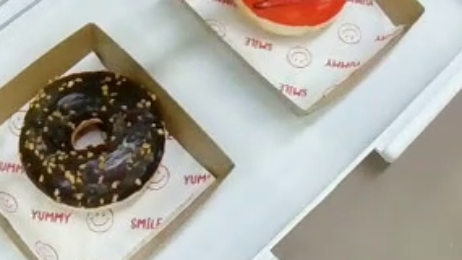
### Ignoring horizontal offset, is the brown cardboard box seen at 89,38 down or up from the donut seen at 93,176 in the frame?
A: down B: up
B

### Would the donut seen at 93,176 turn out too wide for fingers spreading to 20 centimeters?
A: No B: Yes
A

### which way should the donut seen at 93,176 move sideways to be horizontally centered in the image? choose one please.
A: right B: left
A

